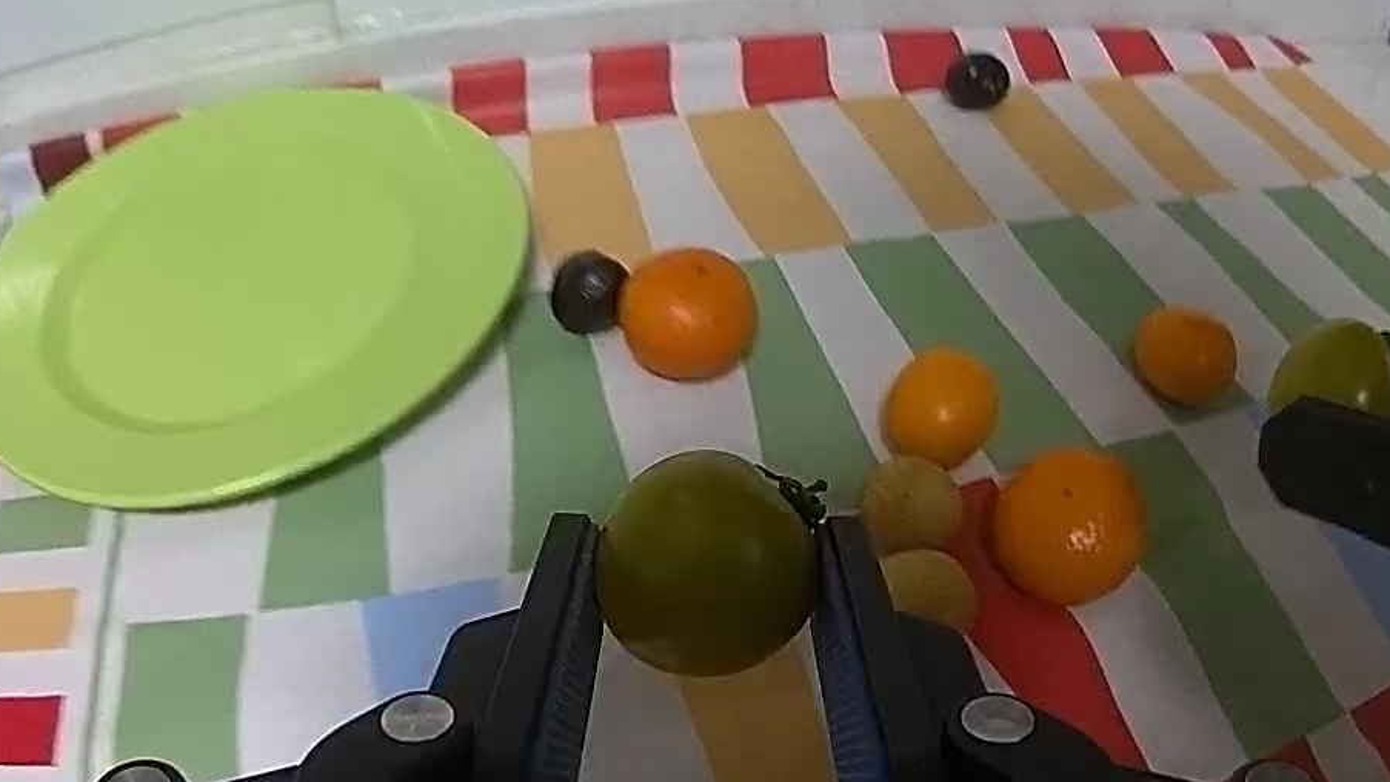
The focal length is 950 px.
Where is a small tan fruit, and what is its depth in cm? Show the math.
Location: (908, 504)
Edges: (859, 511), (959, 495)
Size in the image = √((959 - 859)² + (511 - 495)²) = 101 px
Physical size ≈ 2.6 cm
Distance from the camera = focal length · physical size / size in the image = 950 · 2.6 / 101 = 24.5 cm
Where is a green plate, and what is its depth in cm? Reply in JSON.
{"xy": [250, 288], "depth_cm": 31.0}
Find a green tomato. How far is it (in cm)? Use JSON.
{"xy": [1344, 364], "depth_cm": 13.3}
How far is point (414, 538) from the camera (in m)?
0.241
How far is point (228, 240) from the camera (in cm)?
32.9
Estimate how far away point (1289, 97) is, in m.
0.465
